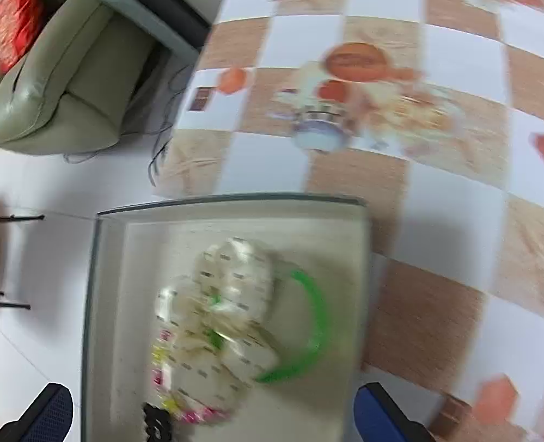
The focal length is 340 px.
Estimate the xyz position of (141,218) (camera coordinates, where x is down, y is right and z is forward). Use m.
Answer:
(-0.004, -0.106, 0.263)

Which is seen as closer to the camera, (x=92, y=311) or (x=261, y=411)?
(x=261, y=411)

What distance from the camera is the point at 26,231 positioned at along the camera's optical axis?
139.6 cm

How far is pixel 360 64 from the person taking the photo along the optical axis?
231mm

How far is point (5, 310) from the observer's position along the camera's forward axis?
138.6cm

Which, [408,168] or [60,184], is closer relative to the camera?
[408,168]

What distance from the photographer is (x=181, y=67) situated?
113.4 cm

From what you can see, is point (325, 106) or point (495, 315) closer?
point (495, 315)

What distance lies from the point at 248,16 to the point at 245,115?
12.1 cm

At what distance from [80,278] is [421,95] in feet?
4.201

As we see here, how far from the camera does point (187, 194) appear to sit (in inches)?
10.40

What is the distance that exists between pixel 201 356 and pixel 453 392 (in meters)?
0.150

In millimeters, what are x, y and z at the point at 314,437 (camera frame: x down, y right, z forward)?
(134, 32, 179)

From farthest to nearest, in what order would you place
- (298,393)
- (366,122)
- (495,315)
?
(366,122) → (298,393) → (495,315)

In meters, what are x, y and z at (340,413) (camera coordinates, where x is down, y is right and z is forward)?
(0.114, 0.046, 0.179)

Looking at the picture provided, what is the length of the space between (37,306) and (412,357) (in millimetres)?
1599

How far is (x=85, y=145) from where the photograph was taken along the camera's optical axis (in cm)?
96.6

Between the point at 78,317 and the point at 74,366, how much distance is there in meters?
0.205

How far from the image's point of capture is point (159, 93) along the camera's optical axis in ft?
3.767

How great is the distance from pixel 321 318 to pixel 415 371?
0.067 metres

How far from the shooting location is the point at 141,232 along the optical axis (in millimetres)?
273

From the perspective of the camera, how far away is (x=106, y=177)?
117.7 centimetres

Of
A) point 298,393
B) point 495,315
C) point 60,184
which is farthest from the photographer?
point 60,184
